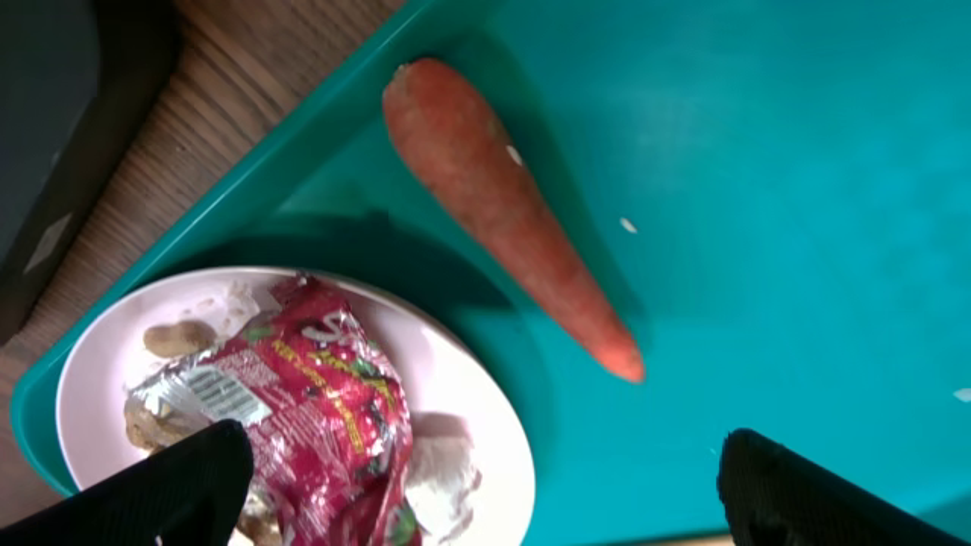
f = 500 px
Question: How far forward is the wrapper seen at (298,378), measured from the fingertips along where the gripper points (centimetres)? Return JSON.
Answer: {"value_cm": 6.4}

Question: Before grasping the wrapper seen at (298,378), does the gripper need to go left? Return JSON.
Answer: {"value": true}

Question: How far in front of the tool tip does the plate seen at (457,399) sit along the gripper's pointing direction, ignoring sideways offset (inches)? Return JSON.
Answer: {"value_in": 2.9}

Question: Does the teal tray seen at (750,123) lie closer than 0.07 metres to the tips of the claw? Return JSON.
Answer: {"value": false}

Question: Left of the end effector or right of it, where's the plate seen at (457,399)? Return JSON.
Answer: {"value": "left"}

